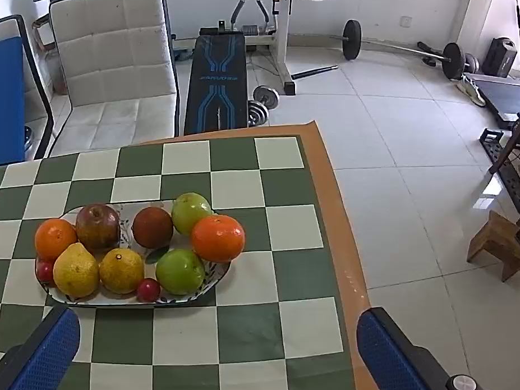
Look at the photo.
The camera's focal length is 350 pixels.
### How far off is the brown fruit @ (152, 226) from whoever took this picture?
17.3 inches

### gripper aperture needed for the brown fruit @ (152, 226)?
2.1 inches

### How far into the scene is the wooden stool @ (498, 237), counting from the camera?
40.8 inches

